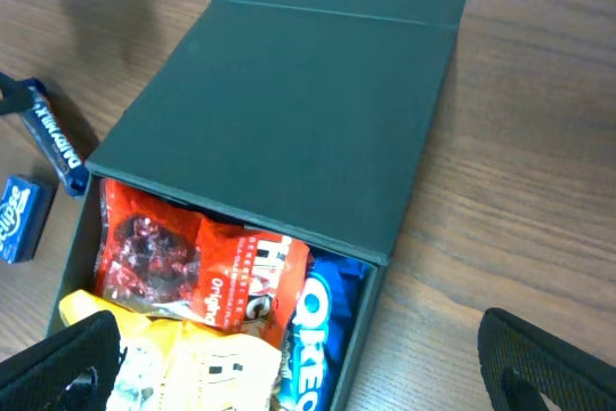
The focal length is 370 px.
(1) Assuming they are the same real size, which would fill less of this camera's frame, the yellow snack pack at (194, 369) or the dark blue snack pack at (24, 207)?
A. the dark blue snack pack B. the yellow snack pack
Solution: A
(2) For 'the gripper does not have the red snack pack at (196, 268) on its ___ side' to be inaccurate in the camera view, which word goes in the blank, right or left?
A. left B. right
Solution: A
(3) In a horizontally flipped copy of this photo, is the blue Oreo pack at (321, 325) to the left or right of the red snack pack at (196, 268)?
A. right B. left
Solution: B
(4) If the arm must grab whichever item is horizontally nearer the left edge of the image, which does it take, the yellow snack pack at (194, 369) or the dark blue snack pack at (24, 207)?
A. the yellow snack pack B. the dark blue snack pack
Solution: B
(5) Suppose the yellow snack pack at (194, 369) is pushed on its left side, camera view. Does it slide toward the dark blue snack pack at (24, 207)?
A. no B. yes
Solution: A
(6) Someone says the dark blue snack pack at (24, 207) is farther from the camera than the blue Oreo pack at (321, 325). Are they right?
A. yes B. no
Solution: A
